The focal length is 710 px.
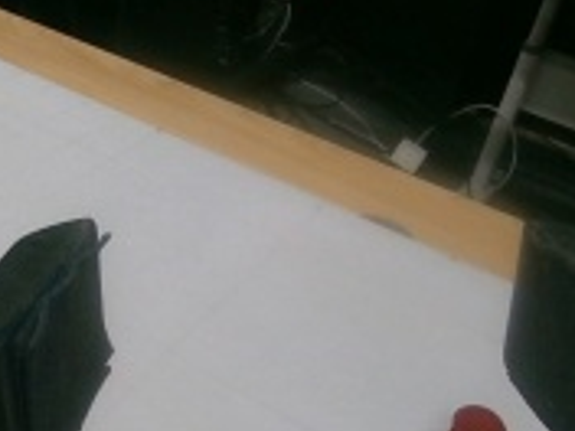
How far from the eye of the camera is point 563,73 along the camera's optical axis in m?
1.56

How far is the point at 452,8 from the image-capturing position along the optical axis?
1704 mm

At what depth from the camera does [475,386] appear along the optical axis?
31.7cm

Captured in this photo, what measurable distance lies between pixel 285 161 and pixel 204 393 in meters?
0.22

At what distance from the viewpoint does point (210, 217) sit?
0.39 meters

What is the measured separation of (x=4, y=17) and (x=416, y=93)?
139.5 cm

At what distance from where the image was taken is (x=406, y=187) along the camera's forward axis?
480mm

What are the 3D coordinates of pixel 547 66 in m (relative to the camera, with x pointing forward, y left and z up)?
(1.571, -0.556, 0.318)

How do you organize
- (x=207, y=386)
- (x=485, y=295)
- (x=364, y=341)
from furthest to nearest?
1. (x=485, y=295)
2. (x=364, y=341)
3. (x=207, y=386)

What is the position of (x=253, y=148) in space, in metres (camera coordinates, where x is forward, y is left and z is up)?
(0.485, 0.024, 0.045)

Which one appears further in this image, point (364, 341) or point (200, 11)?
point (200, 11)

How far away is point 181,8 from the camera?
5.070 feet

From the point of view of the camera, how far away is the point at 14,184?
38.5 cm

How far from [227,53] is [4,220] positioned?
156.6 centimetres

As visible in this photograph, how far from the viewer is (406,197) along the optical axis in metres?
0.47

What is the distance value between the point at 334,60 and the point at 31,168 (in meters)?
1.71

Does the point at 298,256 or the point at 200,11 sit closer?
the point at 298,256

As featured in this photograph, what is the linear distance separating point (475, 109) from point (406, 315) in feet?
4.86

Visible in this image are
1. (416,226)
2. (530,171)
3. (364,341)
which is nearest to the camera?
(364,341)

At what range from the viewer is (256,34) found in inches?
75.57

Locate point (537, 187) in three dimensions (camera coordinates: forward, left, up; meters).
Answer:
(1.860, -0.638, 0.069)

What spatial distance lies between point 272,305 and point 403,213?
0.14m

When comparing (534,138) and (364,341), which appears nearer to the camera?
(364,341)
